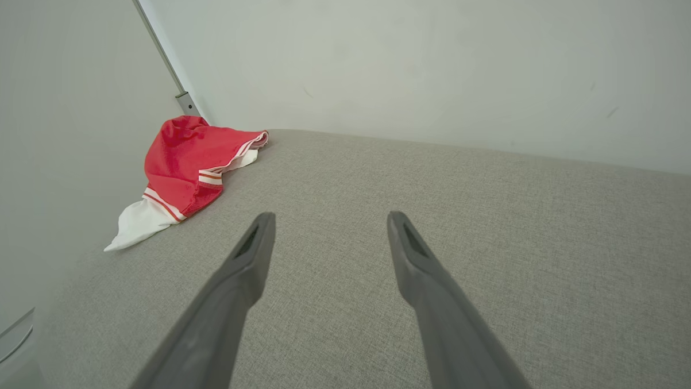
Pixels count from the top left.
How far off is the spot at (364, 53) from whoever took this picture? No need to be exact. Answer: It's 525 mm away.
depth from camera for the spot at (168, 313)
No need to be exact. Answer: It's 259 mm away.
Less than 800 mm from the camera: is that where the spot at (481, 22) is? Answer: yes
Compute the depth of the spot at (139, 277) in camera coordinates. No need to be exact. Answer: That's 306 mm.
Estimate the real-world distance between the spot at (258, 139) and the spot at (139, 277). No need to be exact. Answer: Somewhere around 257 mm.
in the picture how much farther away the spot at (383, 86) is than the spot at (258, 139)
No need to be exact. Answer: Estimated 83 mm.
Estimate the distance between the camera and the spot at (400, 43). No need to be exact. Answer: Somewhere near 480 mm.
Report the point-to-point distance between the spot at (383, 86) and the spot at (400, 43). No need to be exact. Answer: About 85 mm.
